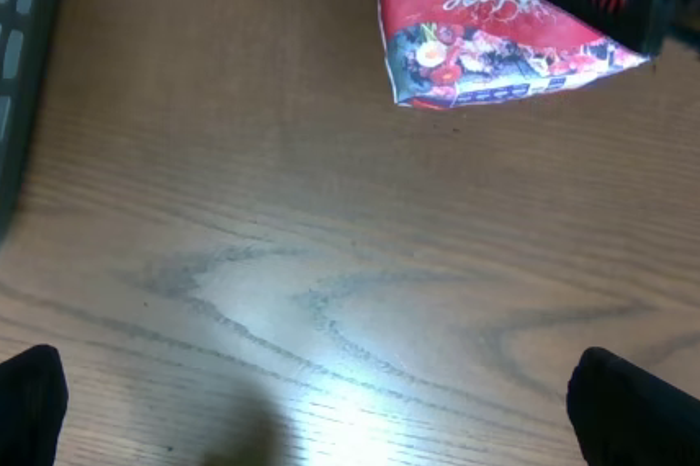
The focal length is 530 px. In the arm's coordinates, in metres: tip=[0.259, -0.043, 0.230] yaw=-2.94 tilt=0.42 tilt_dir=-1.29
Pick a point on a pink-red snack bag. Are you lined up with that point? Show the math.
Pink-red snack bag: pixel (484, 48)
Where the gripper would land: (323, 230)
Offset right in the picture ≈ 0.082 m
Offset up in the picture ≈ 0.101 m
Picture right, in the arm's axes = (cos(yaw), sin(yaw)) = (cos(-2.94), sin(-2.94)) = (-0.980, -0.200)
Picture up, in the arm's axes = (-sin(yaw), cos(yaw)) = (0.200, -0.980)
Move = offset right * picture right + offset up * picture up = 0.082 * (-0.980, -0.200) + 0.101 * (0.200, -0.980) = (-0.060, -0.115) m
Goal = tip + move = (0.259, -0.043) + (-0.060, -0.115) = (0.199, -0.158) m
Length of the move = sqrt((-0.060)^2 + (-0.115)^2) = 0.130 m
Lined up (within 0.02 m)? 0.130 >= 0.02, so no
